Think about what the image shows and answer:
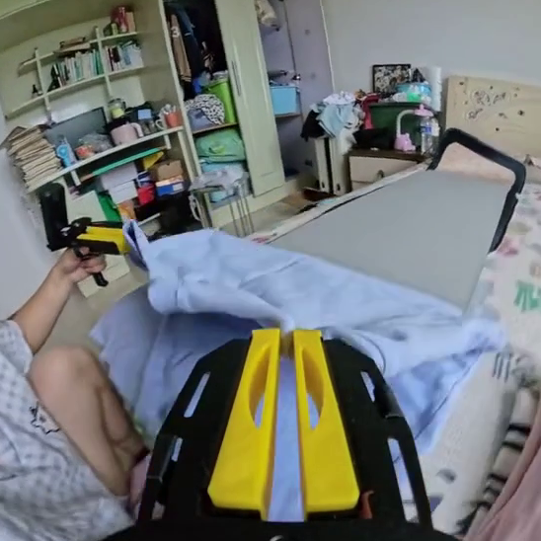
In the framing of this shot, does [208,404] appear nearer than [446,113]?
Yes

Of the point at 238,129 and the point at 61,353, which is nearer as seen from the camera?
the point at 61,353

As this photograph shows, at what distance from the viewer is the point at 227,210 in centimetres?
255.5

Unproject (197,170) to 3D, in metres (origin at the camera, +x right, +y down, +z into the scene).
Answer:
(-0.599, -0.847, 2.239)

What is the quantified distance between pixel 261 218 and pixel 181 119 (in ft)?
3.571

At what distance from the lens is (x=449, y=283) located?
0.431 m

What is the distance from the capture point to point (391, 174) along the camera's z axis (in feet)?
5.816

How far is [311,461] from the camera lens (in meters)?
0.056

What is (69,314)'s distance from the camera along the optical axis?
1.780 metres

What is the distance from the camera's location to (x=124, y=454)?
55.1 centimetres

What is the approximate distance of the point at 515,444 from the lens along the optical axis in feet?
0.557

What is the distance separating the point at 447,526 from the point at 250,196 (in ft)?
8.873

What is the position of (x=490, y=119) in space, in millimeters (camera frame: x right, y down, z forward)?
(1472, -1157, 1444)

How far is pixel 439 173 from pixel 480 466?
144.8 cm

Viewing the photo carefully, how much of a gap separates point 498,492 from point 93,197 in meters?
2.360

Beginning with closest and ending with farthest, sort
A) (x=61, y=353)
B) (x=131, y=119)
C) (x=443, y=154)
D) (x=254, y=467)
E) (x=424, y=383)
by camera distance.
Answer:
(x=254, y=467) → (x=424, y=383) → (x=61, y=353) → (x=443, y=154) → (x=131, y=119)

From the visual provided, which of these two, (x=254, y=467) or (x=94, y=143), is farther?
(x=94, y=143)

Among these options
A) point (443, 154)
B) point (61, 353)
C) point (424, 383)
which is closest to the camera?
point (424, 383)

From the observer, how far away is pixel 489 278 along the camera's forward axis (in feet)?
1.431

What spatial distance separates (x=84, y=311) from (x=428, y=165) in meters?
2.453

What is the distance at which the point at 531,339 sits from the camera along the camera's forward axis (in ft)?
0.956

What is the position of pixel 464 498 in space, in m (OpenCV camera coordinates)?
(0.180, 0.198, 0.153)

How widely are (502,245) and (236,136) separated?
231.0cm
